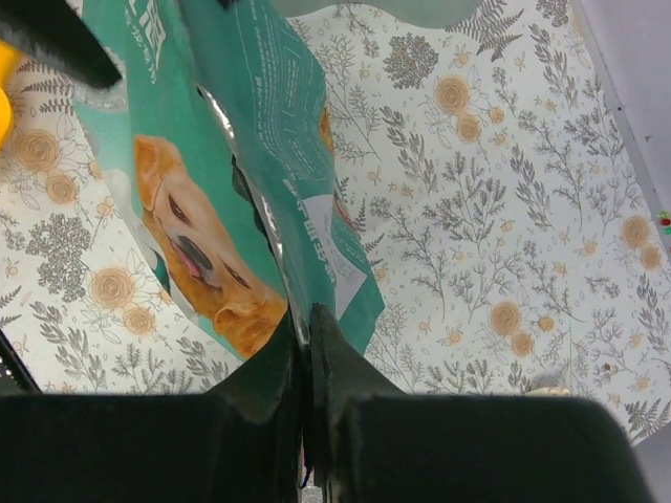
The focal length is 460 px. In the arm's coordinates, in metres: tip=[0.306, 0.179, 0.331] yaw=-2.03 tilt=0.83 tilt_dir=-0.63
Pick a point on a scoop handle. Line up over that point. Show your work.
Scoop handle: pixel (0, 58)
Spot straight below the gripper: (253, 256)
Error right in the picture ≈ -0.215 m
Error up in the picture ≈ 0.176 m
Picture right, in the arm's axes = (cos(yaw), sin(yaw)) = (cos(-2.03), sin(-2.03)) = (-0.443, -0.896)
Picture up, in the arm's axes = (-sin(yaw), cos(yaw)) = (0.896, -0.443)
Move = error right × picture right + error up × picture up = -0.215 × (-0.443, -0.896) + 0.176 × (0.896, -0.443) = (0.253, 0.115) m
Target = tip + move = (0.306, 0.179) + (0.253, 0.115) = (0.559, 0.294) m
Distance to move = √(0.253² + 0.115²) = 0.278 m
Already lined up (within 0.02 m)? 0.278 ≥ 0.02, so no
